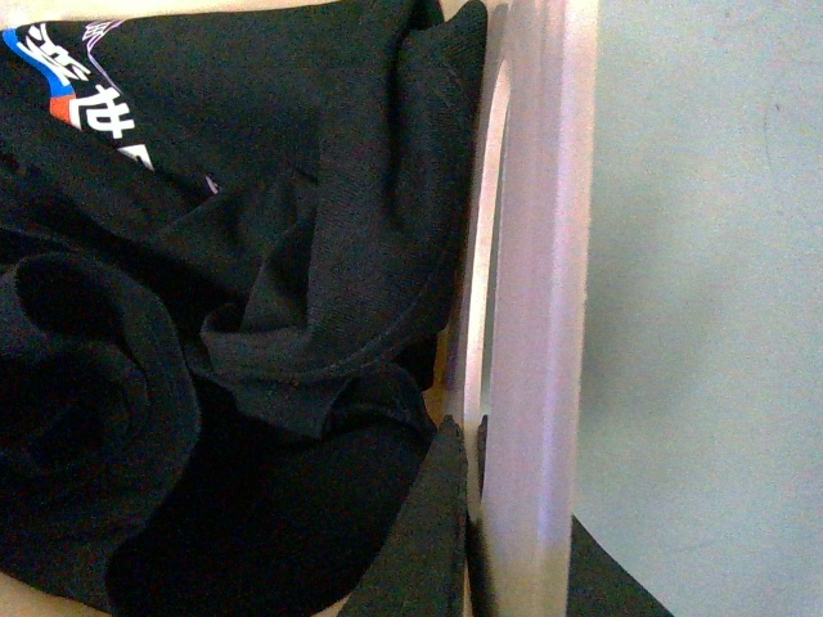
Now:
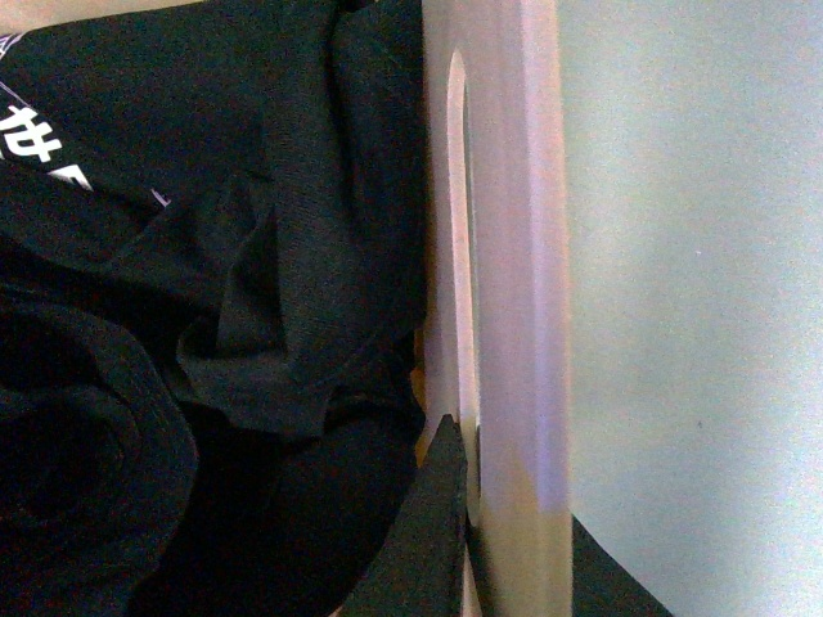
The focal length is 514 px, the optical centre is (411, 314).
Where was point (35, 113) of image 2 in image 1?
[118, 94]
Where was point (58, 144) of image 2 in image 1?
[132, 124]
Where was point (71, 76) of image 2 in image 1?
[155, 62]
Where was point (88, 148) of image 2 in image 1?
[157, 130]
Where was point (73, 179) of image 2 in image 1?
[138, 157]
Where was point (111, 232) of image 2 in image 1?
[163, 208]
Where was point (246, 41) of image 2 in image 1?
[318, 48]
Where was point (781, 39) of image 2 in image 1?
out of view
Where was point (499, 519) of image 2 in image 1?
on the gripper
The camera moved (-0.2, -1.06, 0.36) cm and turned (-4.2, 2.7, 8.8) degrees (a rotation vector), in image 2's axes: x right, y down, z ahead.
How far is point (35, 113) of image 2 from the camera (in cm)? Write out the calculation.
Same point in image 1: (118, 94)
Lens distortion: small
Corrected for the turn = (118, 94) rotated by (4.2, -2.7, -8.8) degrees = (39, 94)
Disparity in y = 94 − 113 = -19 px
Pixels from centre = 94 − 314 = -220 px
Depth = (focal length × move down − pixels from centre × move ahead) / disparity = (514 × (-1.06) − (-220) × 0.36) / (-19) = (-544.84 − (-79.2)) / (-19) = -465.64 / (-19) = 24.5 cm
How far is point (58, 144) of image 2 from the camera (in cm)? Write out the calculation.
Same point in image 1: (132, 124)
Lens distortion: small
Corrected for the turn = (132, 124) rotated by (4.2, -2.7, -8.8) degrees = (61, 124)
Disparity in y = 124 − 144 = -20 px
Pixels from centre = 124 − 314 = -190 px
Depth = (focal length × move down − pixels from centre × move ahead) / disparity = (514 × (-1.06) − (-190) × 0.36) / (-20) = (-544.84 − (-68.4)) / (-20) = -476.44 / (-20) = 23.8 cm
